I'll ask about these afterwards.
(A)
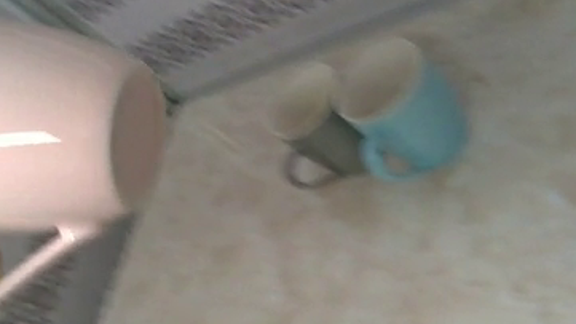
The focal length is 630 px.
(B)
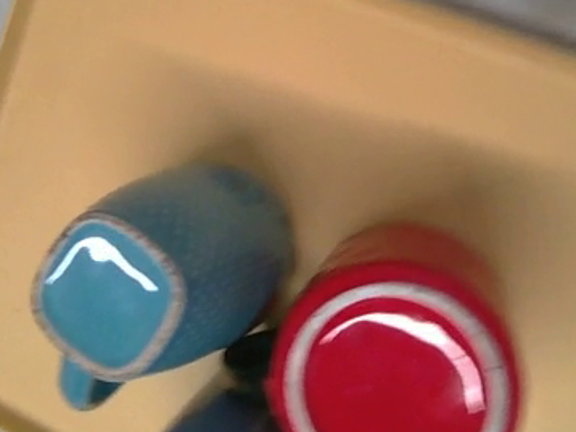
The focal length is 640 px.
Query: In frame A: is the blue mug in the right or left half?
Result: Right.
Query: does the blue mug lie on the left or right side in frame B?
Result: Left.
